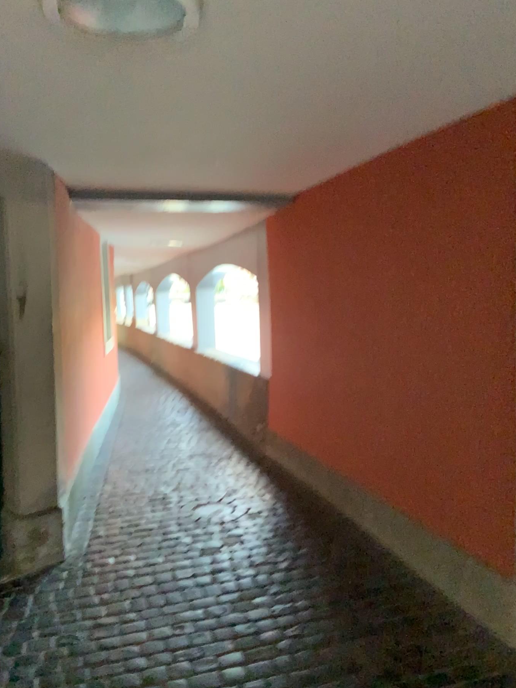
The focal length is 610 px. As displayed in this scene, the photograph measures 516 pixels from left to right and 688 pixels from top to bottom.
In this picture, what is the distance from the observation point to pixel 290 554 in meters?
3.24

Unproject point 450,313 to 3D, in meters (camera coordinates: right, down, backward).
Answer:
(0.85, -0.13, -2.72)

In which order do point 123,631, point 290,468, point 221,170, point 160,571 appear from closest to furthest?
point 123,631, point 160,571, point 221,170, point 290,468

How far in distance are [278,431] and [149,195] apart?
2.16 meters

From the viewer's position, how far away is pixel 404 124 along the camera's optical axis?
8.39ft

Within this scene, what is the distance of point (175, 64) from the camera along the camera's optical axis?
183 centimetres

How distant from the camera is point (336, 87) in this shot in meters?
2.05

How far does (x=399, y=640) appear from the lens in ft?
8.09

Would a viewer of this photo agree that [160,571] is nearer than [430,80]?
No

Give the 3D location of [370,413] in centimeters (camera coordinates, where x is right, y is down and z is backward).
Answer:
(63, 39, -346)

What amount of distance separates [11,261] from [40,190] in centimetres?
39

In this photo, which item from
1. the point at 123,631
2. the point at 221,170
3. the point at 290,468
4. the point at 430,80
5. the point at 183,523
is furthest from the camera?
the point at 290,468

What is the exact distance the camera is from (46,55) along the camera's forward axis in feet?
5.65

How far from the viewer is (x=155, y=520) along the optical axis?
12.2 feet

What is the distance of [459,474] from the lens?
2.71 metres

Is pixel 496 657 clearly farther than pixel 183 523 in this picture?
No

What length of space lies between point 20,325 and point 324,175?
1907mm

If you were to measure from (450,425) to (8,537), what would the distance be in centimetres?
226

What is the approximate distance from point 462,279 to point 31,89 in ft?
5.98

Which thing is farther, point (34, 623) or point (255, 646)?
point (34, 623)

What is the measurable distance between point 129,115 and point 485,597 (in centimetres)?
238

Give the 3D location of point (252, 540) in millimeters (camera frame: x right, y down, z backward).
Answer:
(-29, 1092, -3413)

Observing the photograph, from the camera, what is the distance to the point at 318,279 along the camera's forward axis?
4059 millimetres
